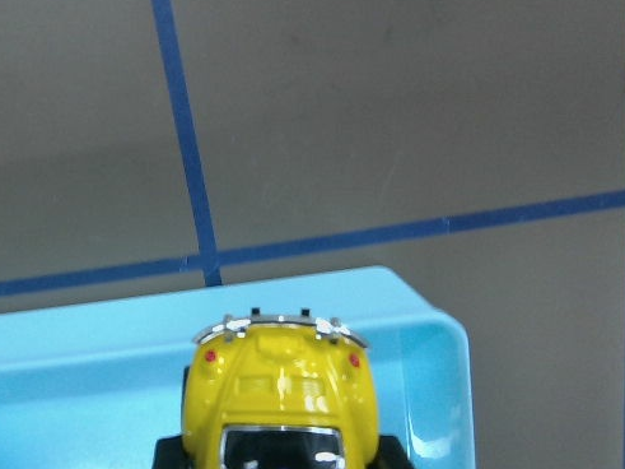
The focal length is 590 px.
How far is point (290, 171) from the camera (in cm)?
33.0
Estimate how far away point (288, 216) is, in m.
0.34
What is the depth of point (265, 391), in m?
0.13
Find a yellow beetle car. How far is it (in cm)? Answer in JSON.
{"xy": [279, 405], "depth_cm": 13.2}
